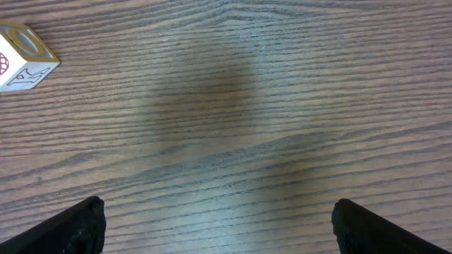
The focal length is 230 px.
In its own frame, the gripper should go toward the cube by 11 cm to the left and 5 cm up.
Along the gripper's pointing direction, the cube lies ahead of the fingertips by 6 cm.
